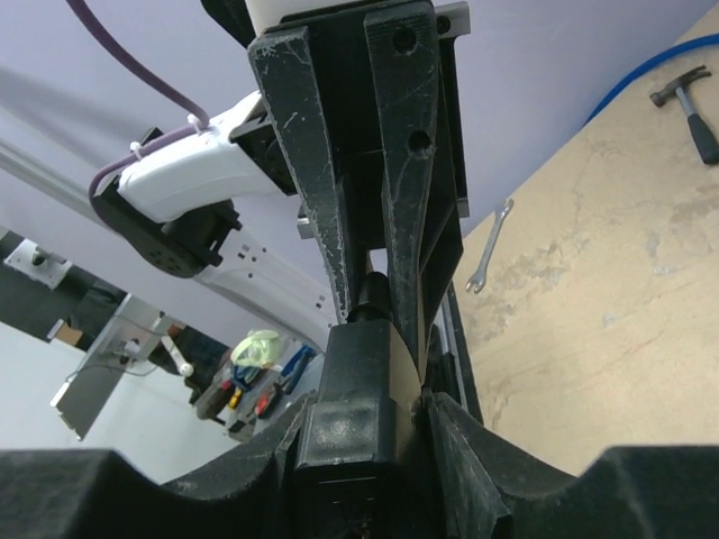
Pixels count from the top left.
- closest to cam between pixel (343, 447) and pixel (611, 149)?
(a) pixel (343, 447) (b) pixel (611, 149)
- a
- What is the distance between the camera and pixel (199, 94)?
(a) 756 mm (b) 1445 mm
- a
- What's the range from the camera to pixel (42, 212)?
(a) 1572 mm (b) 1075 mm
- b
